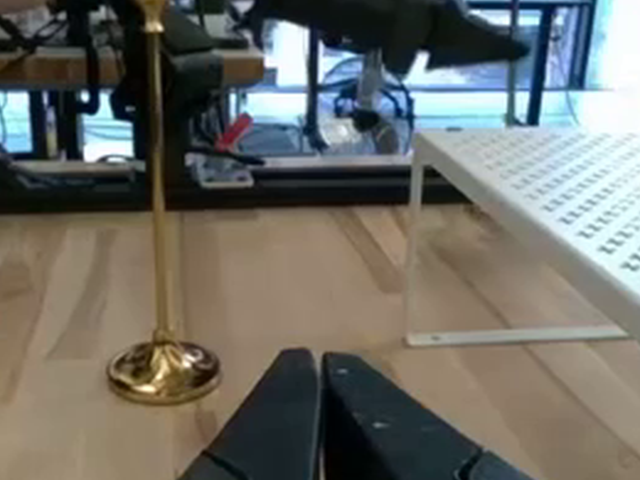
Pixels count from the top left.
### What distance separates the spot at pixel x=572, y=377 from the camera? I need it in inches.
19.0 in

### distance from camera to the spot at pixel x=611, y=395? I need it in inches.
18.4 in

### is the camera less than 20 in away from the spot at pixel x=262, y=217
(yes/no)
No

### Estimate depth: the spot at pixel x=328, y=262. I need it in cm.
63.8 cm

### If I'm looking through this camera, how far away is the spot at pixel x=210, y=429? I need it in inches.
16.2 in

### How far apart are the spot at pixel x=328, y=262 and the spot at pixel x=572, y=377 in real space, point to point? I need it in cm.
22.1 cm

